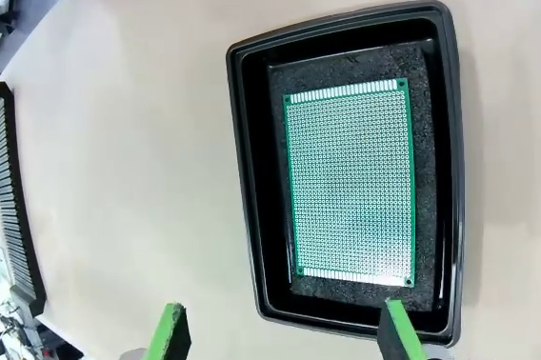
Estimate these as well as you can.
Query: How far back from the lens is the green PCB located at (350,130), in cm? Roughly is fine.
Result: 19 cm
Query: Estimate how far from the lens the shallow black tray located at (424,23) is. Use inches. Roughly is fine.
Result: 6 in
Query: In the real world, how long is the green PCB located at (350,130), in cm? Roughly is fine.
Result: 12 cm
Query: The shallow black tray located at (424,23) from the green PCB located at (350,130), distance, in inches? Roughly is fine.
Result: 3 in
